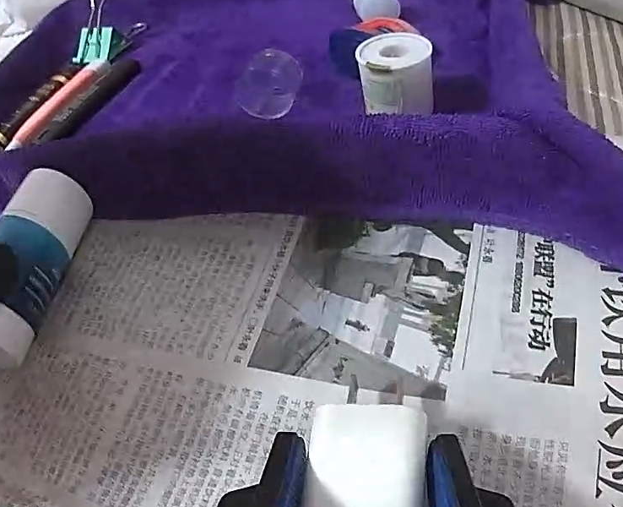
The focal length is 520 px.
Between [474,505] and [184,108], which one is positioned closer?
[474,505]

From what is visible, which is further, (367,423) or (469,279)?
(469,279)

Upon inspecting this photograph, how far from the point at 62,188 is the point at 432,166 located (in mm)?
144

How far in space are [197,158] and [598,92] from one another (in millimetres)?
183

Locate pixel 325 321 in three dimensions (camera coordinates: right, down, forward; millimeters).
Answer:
(4, 21, 161)

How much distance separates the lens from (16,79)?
0.312m

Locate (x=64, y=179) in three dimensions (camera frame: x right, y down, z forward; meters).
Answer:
(-0.102, -0.033, 0.198)

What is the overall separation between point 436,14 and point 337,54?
0.076m

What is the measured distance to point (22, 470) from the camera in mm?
145

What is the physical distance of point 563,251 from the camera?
0.157m

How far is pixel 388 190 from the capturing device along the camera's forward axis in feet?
0.560

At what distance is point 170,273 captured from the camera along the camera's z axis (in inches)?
7.40

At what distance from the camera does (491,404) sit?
0.131m

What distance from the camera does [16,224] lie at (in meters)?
0.176

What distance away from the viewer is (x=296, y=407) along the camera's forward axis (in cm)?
14.4

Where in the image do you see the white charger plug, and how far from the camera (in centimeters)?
(363, 475), 9.8 centimeters

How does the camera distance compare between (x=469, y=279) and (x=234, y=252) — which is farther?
(x=234, y=252)

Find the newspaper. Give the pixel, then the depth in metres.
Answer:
[568, 418], 0.122 metres

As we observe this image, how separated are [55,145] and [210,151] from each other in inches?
2.98
